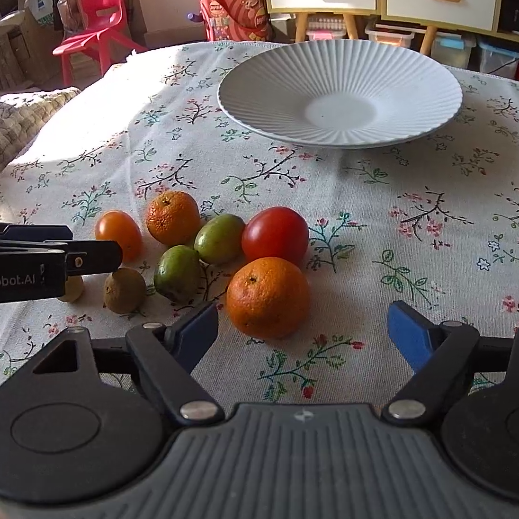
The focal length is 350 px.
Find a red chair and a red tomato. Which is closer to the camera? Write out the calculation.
Red chair: at (97, 22), depth ≈ 113.4 cm
Red tomato: at (275, 235), depth ≈ 18.2 cm
Depths: 18.2 < 113.4
Closer: red tomato
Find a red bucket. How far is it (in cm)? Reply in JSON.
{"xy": [234, 8], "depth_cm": 105.6}
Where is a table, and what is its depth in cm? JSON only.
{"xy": [518, 207], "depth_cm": 22.6}
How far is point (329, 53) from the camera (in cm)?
34.1
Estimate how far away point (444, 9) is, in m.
0.888
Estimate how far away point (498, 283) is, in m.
0.184
